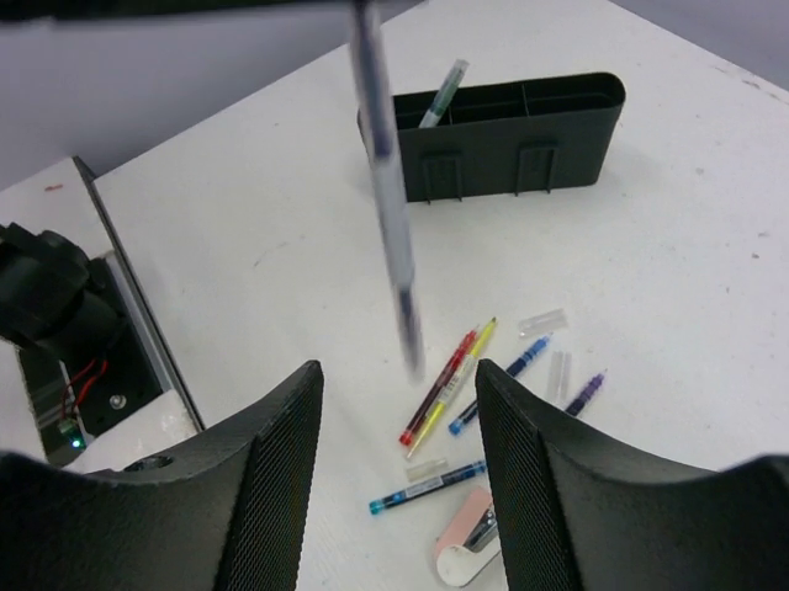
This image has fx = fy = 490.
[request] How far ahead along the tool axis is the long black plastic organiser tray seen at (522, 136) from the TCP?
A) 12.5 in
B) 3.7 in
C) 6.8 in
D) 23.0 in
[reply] A
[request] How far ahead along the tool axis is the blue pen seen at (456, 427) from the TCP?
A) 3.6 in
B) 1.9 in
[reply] A
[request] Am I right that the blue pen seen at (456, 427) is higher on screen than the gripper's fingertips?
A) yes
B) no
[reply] B
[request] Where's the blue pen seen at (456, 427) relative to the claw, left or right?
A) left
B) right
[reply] B
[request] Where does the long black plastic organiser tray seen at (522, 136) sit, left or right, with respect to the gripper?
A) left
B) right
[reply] B
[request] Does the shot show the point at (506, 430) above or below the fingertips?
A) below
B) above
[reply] A
